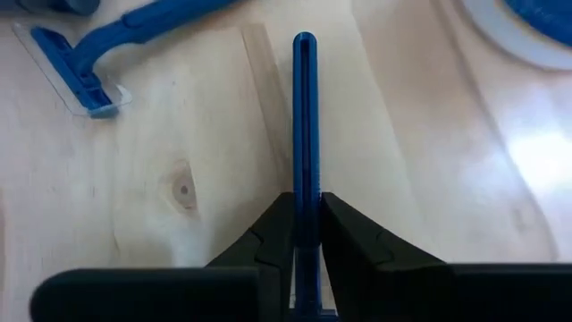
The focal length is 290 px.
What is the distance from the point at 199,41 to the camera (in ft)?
0.424

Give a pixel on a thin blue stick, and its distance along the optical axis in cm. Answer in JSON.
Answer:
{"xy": [304, 107], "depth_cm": 10.9}

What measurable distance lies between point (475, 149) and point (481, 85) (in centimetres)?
3.5

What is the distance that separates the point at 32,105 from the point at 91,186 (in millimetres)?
40

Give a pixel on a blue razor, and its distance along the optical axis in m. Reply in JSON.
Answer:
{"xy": [76, 54], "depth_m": 0.108}

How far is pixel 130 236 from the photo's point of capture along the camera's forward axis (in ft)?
0.352

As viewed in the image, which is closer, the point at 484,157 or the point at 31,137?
the point at 31,137

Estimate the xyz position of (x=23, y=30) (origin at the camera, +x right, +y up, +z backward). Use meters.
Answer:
(-0.107, 0.052, -0.119)

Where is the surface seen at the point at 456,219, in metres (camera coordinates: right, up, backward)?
(0.076, -0.027, -0.127)

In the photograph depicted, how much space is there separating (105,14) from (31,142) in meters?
0.061

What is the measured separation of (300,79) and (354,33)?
5.3 cm

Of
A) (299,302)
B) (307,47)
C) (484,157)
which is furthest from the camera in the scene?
(484,157)

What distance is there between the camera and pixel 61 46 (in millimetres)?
111

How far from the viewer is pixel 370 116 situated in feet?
0.436

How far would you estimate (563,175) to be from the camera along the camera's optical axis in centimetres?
14.1

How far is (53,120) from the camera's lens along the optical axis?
0.370ft

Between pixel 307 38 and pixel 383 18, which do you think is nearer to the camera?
pixel 307 38

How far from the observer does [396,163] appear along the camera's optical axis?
12.9cm

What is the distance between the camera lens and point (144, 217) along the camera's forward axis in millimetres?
109
